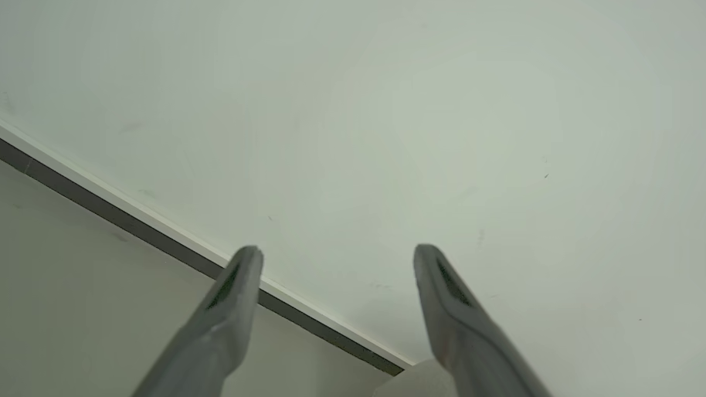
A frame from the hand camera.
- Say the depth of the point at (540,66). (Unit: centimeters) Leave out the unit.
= 62.2
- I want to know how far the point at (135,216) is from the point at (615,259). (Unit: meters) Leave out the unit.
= 0.999
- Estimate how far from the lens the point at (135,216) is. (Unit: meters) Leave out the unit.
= 0.677
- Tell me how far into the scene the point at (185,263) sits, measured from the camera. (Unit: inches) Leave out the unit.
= 29.3
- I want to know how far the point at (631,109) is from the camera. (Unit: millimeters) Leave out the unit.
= 669
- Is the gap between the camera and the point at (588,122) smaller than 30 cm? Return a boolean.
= false
